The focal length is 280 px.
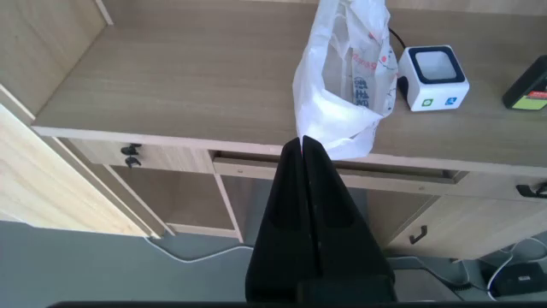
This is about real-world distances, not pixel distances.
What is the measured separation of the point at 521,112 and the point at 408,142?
241 mm

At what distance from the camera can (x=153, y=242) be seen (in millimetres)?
1111

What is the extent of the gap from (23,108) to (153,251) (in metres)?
0.752

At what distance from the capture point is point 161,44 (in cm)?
63.9

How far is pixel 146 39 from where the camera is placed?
2.132 feet

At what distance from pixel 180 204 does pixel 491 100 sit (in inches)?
38.56

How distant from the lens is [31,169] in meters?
0.650

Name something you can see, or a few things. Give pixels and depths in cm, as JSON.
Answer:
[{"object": "bag", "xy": [342, 77], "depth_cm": 57.5}]

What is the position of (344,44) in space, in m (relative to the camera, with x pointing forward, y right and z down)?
(0.616, 0.159, -0.252)

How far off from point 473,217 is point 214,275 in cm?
85.0

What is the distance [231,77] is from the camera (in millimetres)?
575

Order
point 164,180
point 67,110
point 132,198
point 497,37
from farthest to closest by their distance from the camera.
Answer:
point 164,180 > point 132,198 > point 497,37 > point 67,110

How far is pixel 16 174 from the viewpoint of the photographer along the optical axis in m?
0.674

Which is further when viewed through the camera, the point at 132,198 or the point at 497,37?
the point at 132,198

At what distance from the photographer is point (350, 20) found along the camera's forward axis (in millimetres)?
581

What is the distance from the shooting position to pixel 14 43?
18.36 inches

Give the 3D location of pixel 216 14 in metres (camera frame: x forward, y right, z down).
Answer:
(0.716, -0.144, -0.368)

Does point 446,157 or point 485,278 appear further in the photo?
point 485,278
